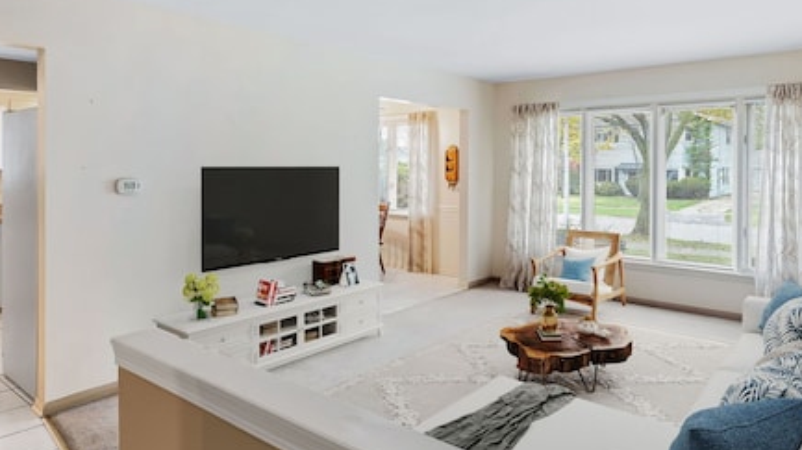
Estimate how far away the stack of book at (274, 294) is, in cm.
412.9
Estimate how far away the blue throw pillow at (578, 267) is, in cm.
556.2
